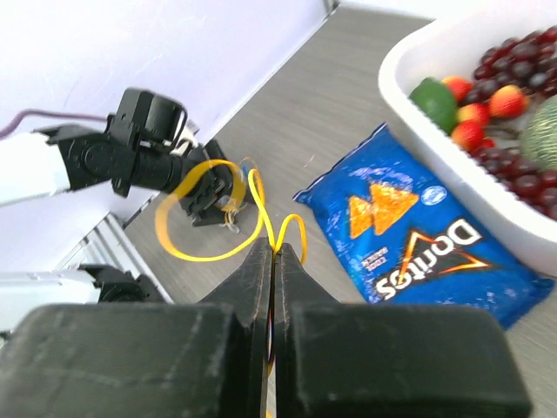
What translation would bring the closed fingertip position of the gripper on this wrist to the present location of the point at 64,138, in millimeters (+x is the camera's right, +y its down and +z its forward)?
(-213, -88, 189)

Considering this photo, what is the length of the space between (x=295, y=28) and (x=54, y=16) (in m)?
0.501

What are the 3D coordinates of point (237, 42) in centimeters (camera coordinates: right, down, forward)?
(-9.2, -36.0, 73.3)

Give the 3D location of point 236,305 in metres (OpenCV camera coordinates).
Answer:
(-0.010, 0.023, 0.080)

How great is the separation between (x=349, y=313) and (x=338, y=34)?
810 mm

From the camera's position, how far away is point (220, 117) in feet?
2.546

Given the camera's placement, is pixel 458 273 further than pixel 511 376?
Yes

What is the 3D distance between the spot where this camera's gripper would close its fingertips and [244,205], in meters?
0.428

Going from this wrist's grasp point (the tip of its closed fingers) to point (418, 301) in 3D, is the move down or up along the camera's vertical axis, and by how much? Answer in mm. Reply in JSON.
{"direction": "down", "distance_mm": 87}

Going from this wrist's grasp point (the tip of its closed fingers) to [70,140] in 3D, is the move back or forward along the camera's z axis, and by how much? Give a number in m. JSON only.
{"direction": "forward", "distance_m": 0.193}

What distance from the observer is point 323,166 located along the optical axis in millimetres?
570

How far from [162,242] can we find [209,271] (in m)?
0.121

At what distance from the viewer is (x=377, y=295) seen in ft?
1.348

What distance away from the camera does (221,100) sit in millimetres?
776

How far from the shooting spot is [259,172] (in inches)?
24.39

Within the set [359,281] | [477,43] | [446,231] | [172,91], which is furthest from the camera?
[172,91]

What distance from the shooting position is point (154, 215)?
67.6 centimetres

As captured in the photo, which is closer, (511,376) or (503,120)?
(511,376)

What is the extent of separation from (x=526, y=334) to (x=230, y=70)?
2.293ft

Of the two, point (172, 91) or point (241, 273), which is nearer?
point (241, 273)

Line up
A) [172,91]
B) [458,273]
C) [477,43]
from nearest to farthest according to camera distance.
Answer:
[458,273] → [477,43] → [172,91]

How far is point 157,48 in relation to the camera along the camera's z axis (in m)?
0.636

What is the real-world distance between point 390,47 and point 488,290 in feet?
1.623

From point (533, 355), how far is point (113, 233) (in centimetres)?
70.1

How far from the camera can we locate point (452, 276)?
0.373m

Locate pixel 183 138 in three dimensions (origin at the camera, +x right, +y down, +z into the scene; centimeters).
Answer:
(-14.7, -10.7, 51.8)

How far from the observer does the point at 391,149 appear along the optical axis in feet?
1.591
